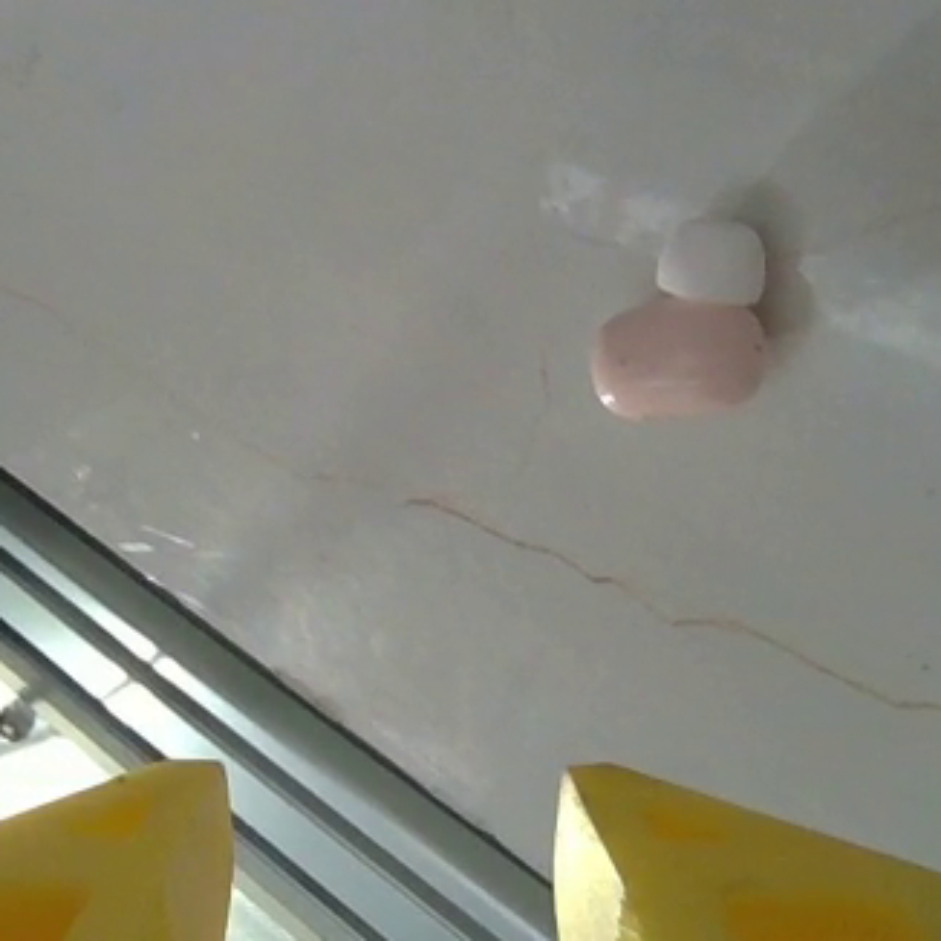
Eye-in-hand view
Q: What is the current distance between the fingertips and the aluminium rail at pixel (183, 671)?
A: The gap is 7.1 in.
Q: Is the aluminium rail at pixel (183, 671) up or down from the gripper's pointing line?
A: It's down in the gripper's frame.
